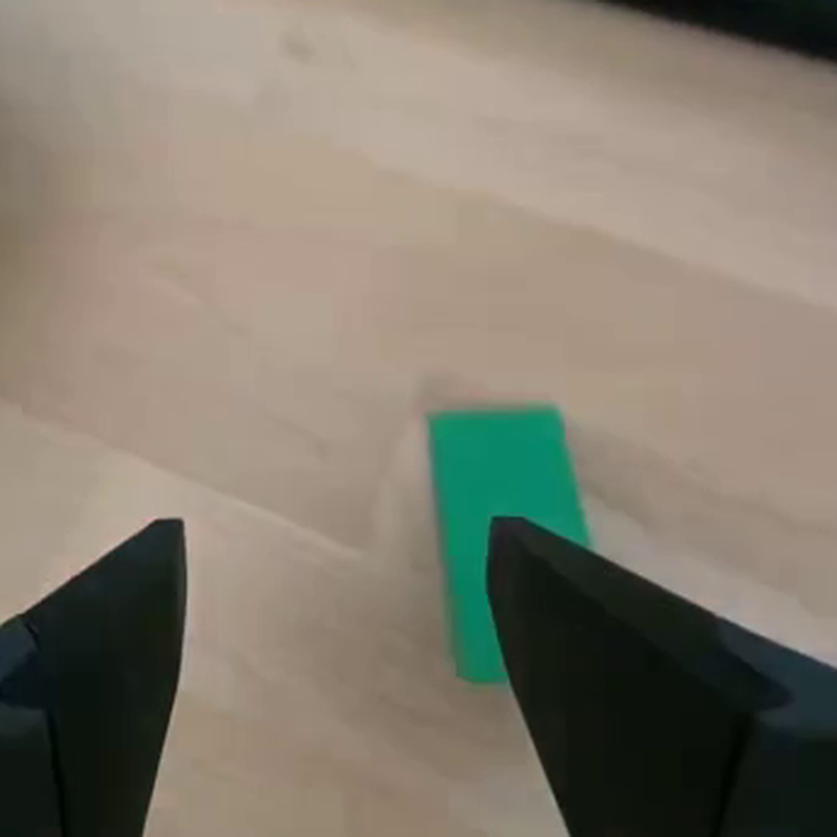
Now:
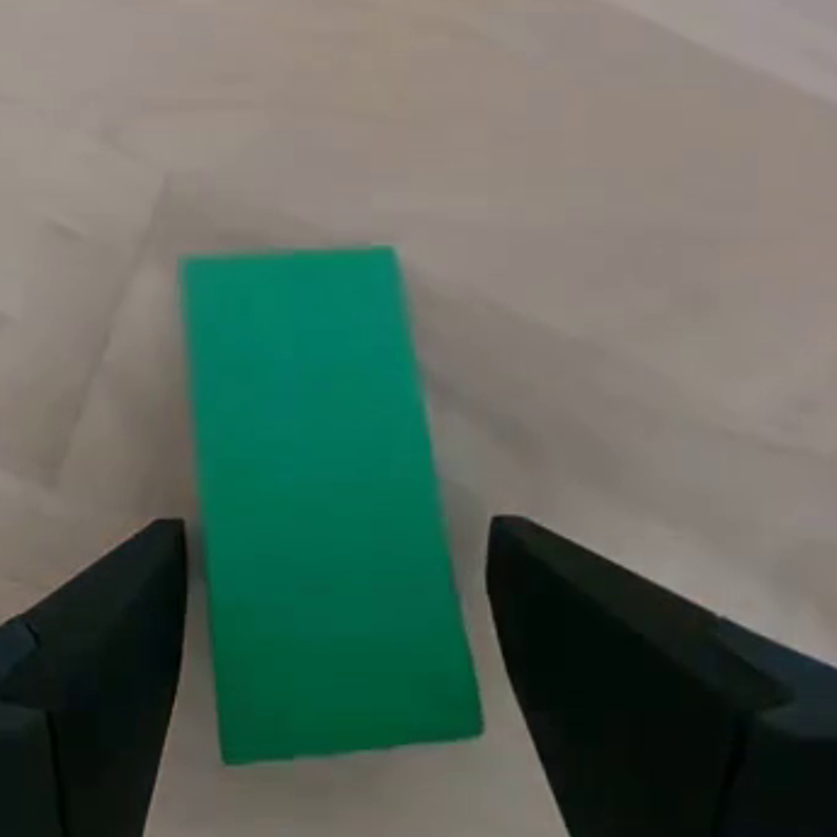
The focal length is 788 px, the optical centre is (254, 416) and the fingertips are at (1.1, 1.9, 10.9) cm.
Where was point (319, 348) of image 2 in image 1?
[518, 462]
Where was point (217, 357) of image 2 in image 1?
[458, 468]
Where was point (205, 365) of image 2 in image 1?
[451, 472]
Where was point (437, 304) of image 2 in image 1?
[591, 441]
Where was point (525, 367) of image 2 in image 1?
[657, 480]
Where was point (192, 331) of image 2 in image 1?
[435, 456]
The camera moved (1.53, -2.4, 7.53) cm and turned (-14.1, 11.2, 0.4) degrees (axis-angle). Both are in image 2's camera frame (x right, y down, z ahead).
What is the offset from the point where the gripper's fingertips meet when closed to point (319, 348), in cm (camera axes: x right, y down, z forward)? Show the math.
In image 1: (518, 462)
Lens distortion: small
With the camera's turn undone = (518, 462) rotated by (14.1, -11.2, -0.4) degrees = (357, 267)
Shift in y = 267 - 348 = -81 px
Pixels from centre = 267 - 416 = -149 px
Depth = (focal length · move down - pixels from centre · move ahead) / shift = (788 · (-2.4) - (-149) · 7.53) / (-81) = (-1891.2 - (-1121.97)) / (-81) = -769.23 / (-81) = 9.5 cm
Right of the camera = (x - centre x) · depth / focal length = (319 - 254) · 9.5 / 788 = 0.8 cm
Down from the camera = (y - centre y) · depth / focal length = (348 - 416) · 9.5 / 788 = -0.8 cm
Offset = (right, down, depth) - fingertips = (0.8, -0.8, 9.5) - (1.1, 1.9, 10.9) = (-0.3, -2.7, -1.4) cm
Between the fingers? no
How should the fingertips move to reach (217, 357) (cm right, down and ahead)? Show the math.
In image 1: (458, 468)
Lens distortion: small
With the camera's turn undone = (458, 468) rotated by (14.1, -11.2, -0.4) degrees = (300, 272)
Shift in y = 272 - 357 = -85 px
Pixels from centre = 272 - 416 = -144 px
Depth = (focal length · move down - pixels from centre · move ahead) / shift = (788 · (-2.4) - (-144) · 7.53) / (-85) = (-1891.2 - (-1084.32)) / (-85) = -806.88 / (-85) = 9.5 cm
Right of the camera = (x - centre x) · depth / focal length = (217 - 254) · 9.5 / 788 = -0.4 cm
Down from the camera = (y - centre y) · depth / focal length = (357 - 416) · 9.5 / 788 = -0.7 cm
Offset = (right, down, depth) - fingertips = (-0.4, -0.7, 9.5) - (1.1, 1.9, 10.9) = (-1.5, -2.6, -1.4) cm
Between the fingers? no
